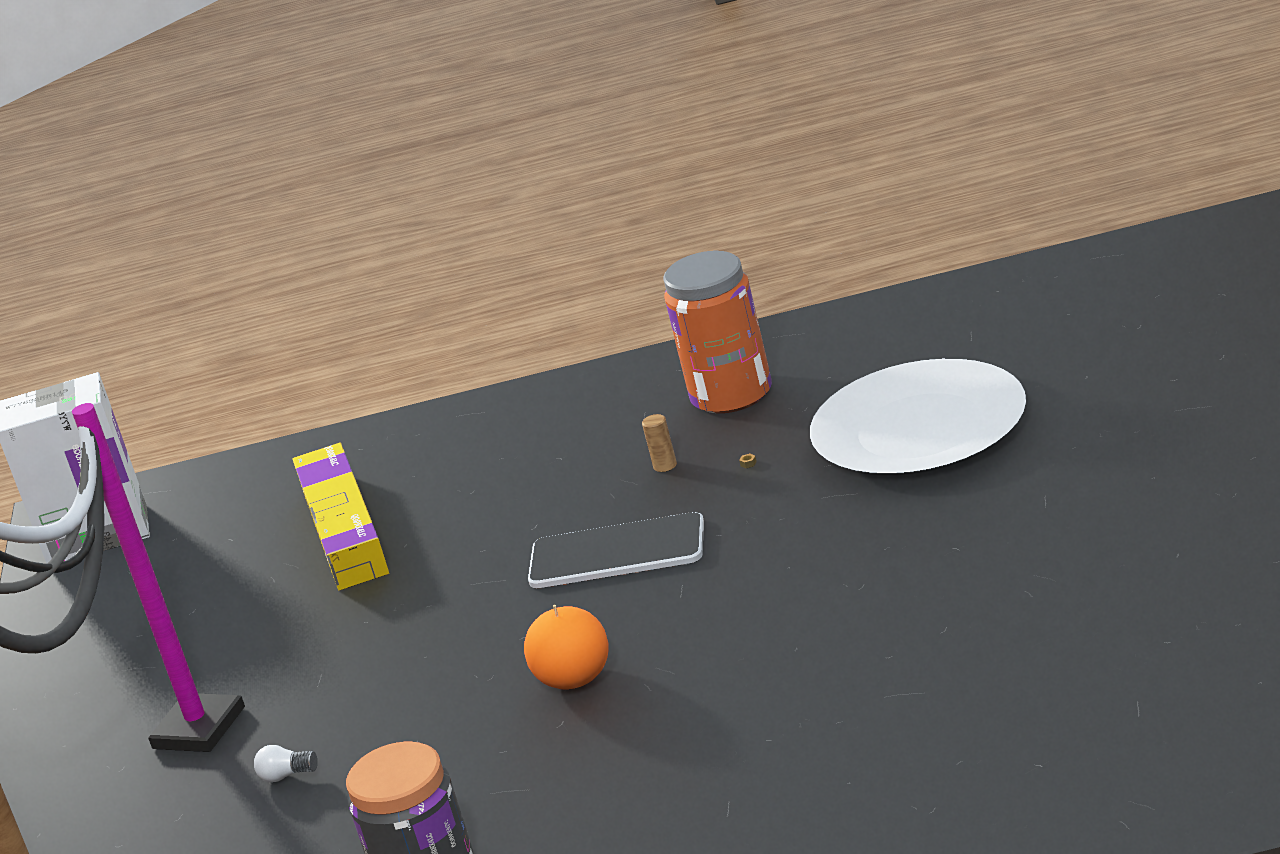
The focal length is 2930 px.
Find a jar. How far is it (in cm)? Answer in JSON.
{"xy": [405, 802], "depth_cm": 212.6}
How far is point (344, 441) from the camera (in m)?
2.827
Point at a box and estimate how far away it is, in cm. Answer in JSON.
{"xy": [340, 516], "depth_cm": 262.0}
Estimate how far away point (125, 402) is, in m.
4.535
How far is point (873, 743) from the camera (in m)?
2.215
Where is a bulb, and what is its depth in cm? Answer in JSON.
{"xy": [282, 762], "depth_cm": 233.2}
